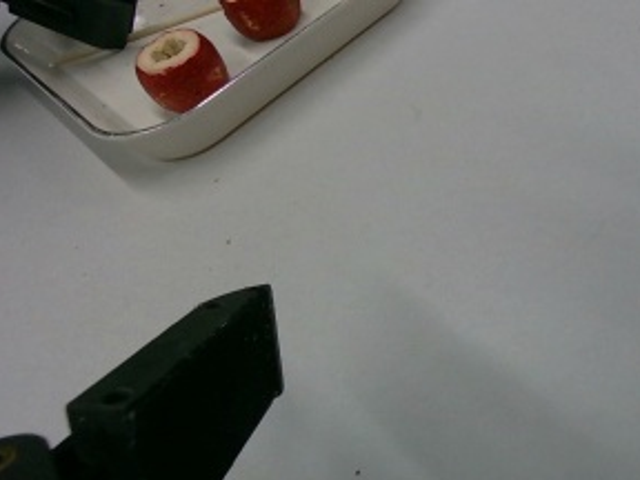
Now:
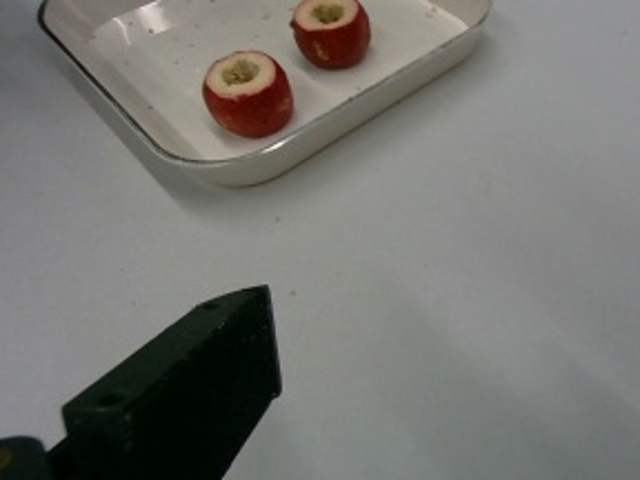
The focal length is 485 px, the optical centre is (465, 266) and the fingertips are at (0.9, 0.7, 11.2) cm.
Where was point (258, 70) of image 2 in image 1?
[184, 44]
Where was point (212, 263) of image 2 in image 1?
[156, 230]
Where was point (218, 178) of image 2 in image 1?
[155, 150]
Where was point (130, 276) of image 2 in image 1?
[82, 253]
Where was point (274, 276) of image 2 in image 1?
[223, 239]
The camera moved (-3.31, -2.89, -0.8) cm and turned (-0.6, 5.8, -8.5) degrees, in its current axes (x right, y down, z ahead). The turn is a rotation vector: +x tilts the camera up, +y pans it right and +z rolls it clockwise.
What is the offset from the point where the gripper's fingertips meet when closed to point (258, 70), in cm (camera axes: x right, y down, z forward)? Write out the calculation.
Match in image 1: (184, 44)
Lens distortion: small
Without the rotation = (184, 44) rotated by (0.6, -5.8, 8.5) degrees = (153, -22)
Parallax in x = 153 − 258 = -105 px
Pixels from centre = 153 − 465 = -312 px
Depth = (focal length × move right − pixels from centre × move ahead) / parallax = (485 × (-3.31) − (-312) × (-0.8)) / (-105) = (-1605.35 − 249.6) / (-105) = -1854.95 / (-105) = 17.7 cm
Right of the camera = (x − centre x) × depth / focal length = (258 − 465) × 17.7 / 485 = -7.6 cm
Down from the camera = (y − centre y) × depth / focal length = (70 − 266) × 17.7 / 485 = -7.2 cm
Offset = (right, down, depth) − fingertips = (-7.6, -7.2, 17.7) − (0.9, 0.7, 11.2) = (-8.5, -7.9, 6.5) cm
Between the fingers? no
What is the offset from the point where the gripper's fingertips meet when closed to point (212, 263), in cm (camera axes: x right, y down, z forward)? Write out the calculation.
Match in image 1: (156, 230)
Lens distortion: small
Without the rotation = (156, 230) rotated by (0.6, -5.8, 8.5) degrees = (92, 170)
Parallax in x = 92 − 212 = -120 px
Pixels from centre = 92 − 465 = -373 px
Depth = (focal length × move right − pixels from centre × move ahead) / parallax = (485 × (-3.31) − (-373) × (-0.8)) / (-120) = (-1605.35 − 298.4) / (-120) = -1903.75 / (-120) = 15.9 cm
Right of the camera = (x − centre x) × depth / focal length = (212 − 465) × 15.9 / 485 = -8.3 cm
Down from the camera = (y − centre y) × depth / focal length = (263 − 266) × 15.9 / 485 = -0.1 cm
Offset = (right, down, depth) − fingertips = (-8.3, -0.1, 15.9) − (0.9, 0.7, 11.2) = (-9.2, -0.8, 4.7) cm
Between the fingers? no
